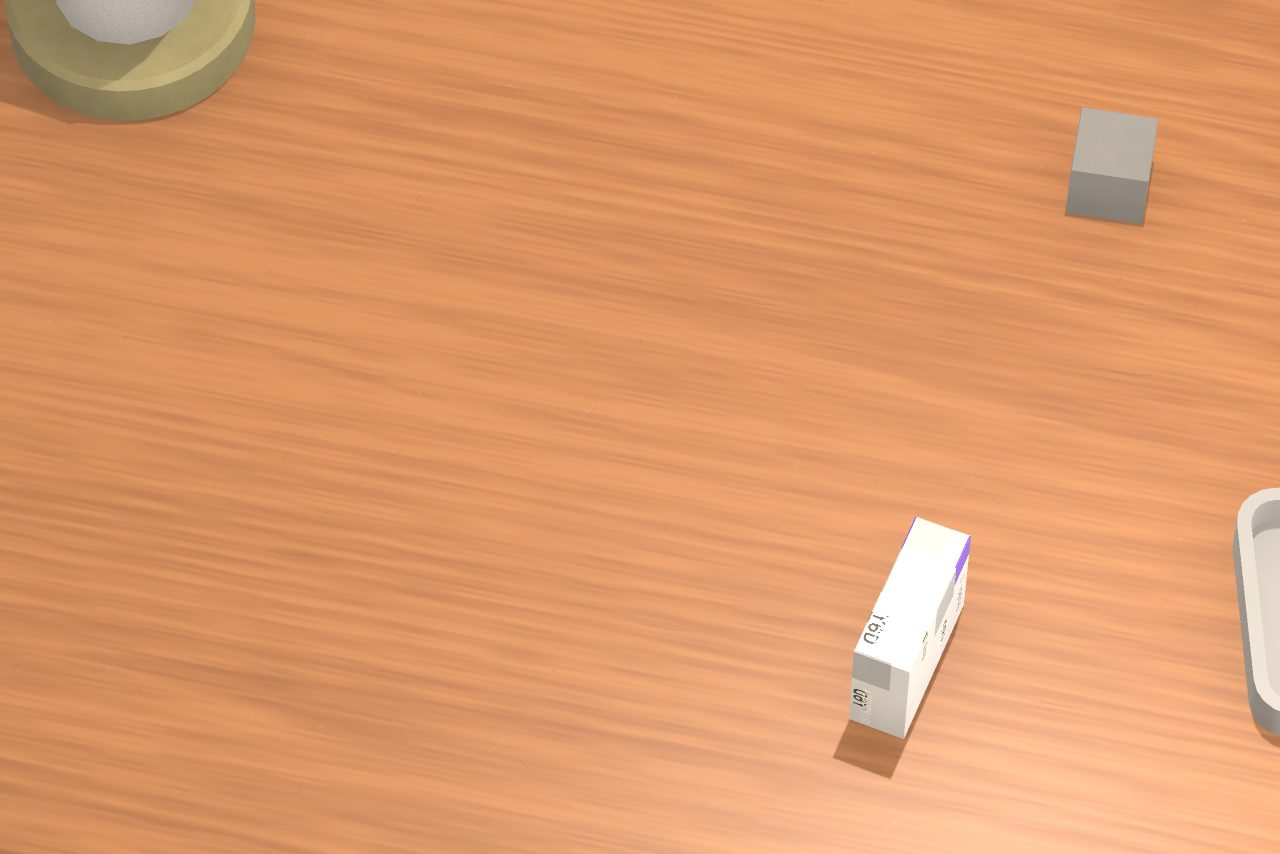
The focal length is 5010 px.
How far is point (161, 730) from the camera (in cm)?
247.0
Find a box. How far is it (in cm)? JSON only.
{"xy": [909, 627], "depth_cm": 241.8}
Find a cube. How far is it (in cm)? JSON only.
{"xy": [1111, 165], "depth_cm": 259.4}
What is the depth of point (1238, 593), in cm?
250.3
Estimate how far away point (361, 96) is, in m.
2.67
